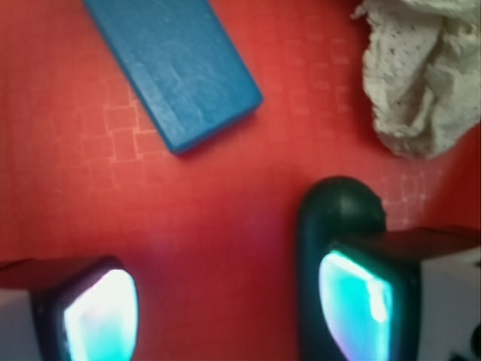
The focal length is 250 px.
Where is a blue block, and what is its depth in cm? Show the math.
Pixel: (177, 68)
Edge pixels: (128, 79), (220, 25)
Size in pixels = √((220 - 128)² + (79 - 25)²) = 107 px
Actual size ≈ 2.8 cm
Depth = focal length · actual size / size in pixels = 250 · 2.8 / 107 = 6.5 cm
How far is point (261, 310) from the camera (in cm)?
8.7
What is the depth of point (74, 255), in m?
0.080
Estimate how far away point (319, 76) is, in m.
0.083
